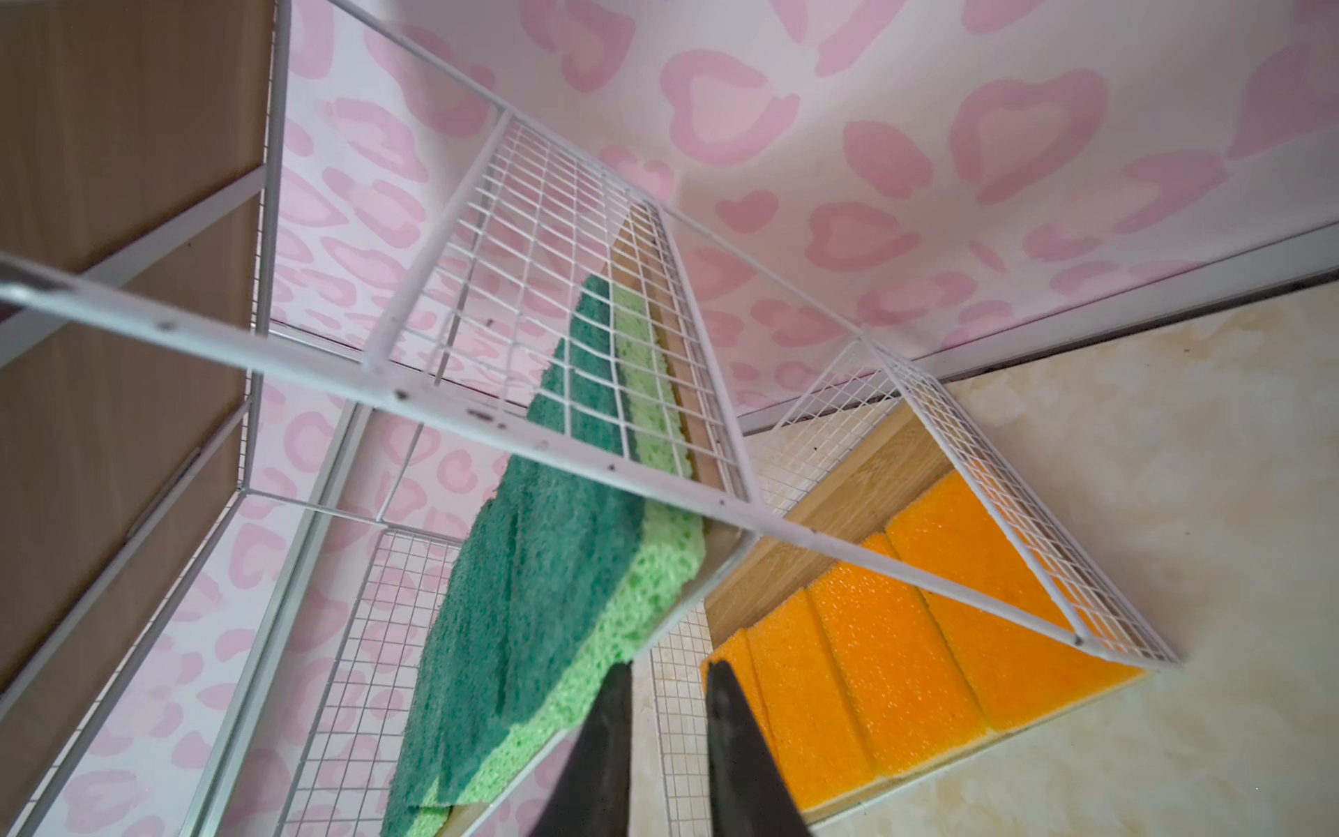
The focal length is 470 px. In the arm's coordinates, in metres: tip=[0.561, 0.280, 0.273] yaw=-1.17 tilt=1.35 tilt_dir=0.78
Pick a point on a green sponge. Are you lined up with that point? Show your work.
Green sponge: pixel (513, 678)
Going straight down, the gripper lands at: (1169, 749)
Offset right in the picture ~ -0.049 m
Offset up in the picture ~ 0.009 m
Picture right, in the arm's axes = (cos(yaw), sin(yaw)) = (cos(-1.17), sin(-1.17)) = (0.390, -0.921)
Picture up, in the arm's axes = (-sin(yaw), cos(yaw)) = (0.921, 0.390)
Move = offset right * picture right + offset up * picture up = -0.049 * (0.390, -0.921) + 0.009 * (0.921, 0.390) = (-0.011, 0.049) m
New position = tip + move = (0.561, 0.280) + (-0.011, 0.049) = (0.550, 0.329) m
Distance to move = sqrt((-0.011)**2 + 0.049**2) = 0.050 m
Lined up (within 0.02 m)? 0.050 >= 0.02, so no
